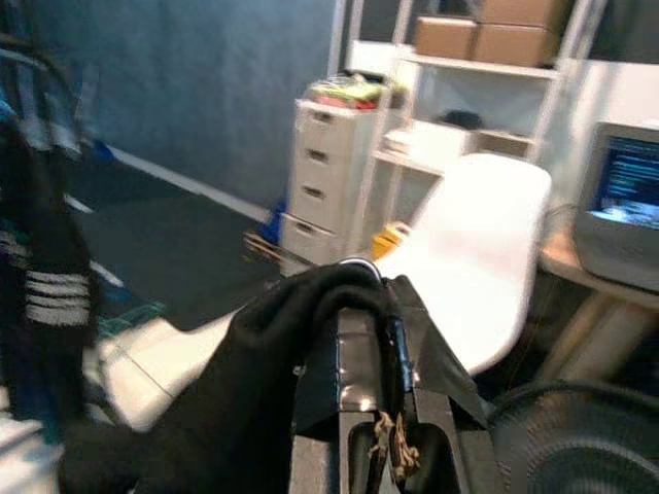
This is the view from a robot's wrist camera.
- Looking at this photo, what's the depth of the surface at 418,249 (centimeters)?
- 103.7 cm
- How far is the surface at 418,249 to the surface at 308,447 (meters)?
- 0.998 m
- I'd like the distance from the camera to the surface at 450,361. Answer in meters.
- 0.075 m
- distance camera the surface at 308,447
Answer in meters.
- 0.064 m
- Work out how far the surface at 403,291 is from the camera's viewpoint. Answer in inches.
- 3.6 in
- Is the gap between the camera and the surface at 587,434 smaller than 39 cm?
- no
